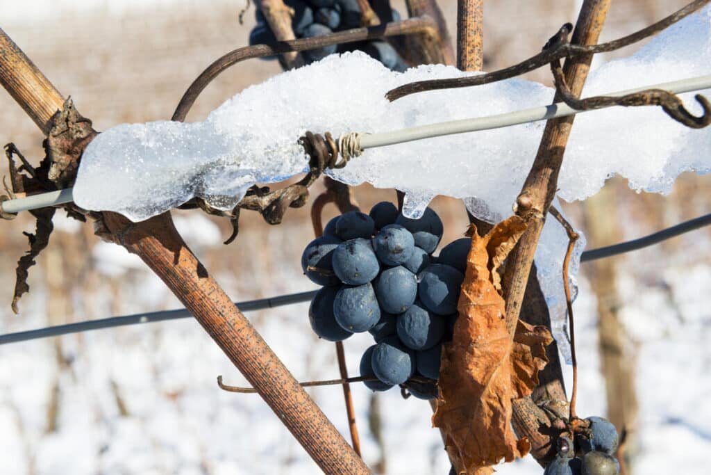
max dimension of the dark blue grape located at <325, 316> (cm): 1.6
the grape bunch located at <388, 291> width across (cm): 5.0
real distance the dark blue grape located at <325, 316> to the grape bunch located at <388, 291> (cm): 2.4
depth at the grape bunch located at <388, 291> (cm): 30.7
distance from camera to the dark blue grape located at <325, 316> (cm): 31.8
